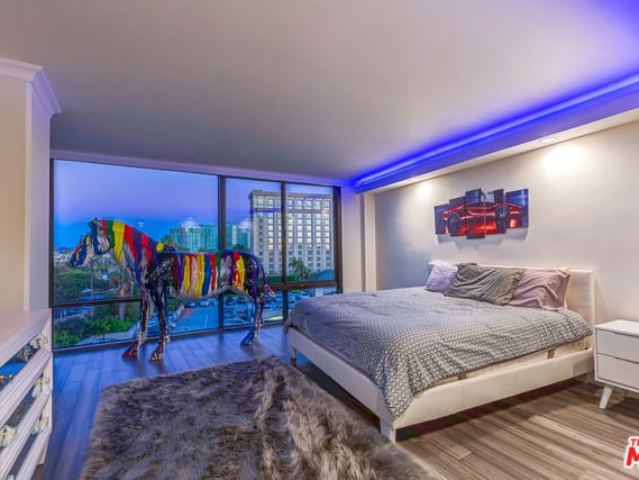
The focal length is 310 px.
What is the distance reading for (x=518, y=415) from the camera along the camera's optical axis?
222 centimetres

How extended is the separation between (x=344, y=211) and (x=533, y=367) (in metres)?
3.81

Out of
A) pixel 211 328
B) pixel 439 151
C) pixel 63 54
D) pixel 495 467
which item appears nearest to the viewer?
pixel 495 467

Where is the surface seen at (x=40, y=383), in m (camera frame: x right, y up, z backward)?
(-1.58, -0.82, -1.80)

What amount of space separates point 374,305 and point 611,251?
209 cm

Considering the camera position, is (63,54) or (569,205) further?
(569,205)

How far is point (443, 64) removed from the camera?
82.8 inches

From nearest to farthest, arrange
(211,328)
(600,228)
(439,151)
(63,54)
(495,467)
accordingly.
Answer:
(495,467), (63,54), (600,228), (439,151), (211,328)

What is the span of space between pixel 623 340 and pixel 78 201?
18.7ft

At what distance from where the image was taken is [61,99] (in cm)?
256

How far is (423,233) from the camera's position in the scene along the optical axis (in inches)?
181

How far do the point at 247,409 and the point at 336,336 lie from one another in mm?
848

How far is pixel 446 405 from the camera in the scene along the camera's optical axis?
200 cm

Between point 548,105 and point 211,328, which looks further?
point 211,328

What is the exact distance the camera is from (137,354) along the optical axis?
12.0 feet

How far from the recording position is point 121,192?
4.26 meters

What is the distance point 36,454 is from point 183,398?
0.97m

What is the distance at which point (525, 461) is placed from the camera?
1735 mm

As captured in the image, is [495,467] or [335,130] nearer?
[495,467]

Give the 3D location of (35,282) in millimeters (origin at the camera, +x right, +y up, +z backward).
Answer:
(-2081, -313, -2324)

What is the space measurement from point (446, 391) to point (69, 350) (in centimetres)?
436

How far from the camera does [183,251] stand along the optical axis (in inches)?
170

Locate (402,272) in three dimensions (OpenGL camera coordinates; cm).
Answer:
(136, -53, -502)
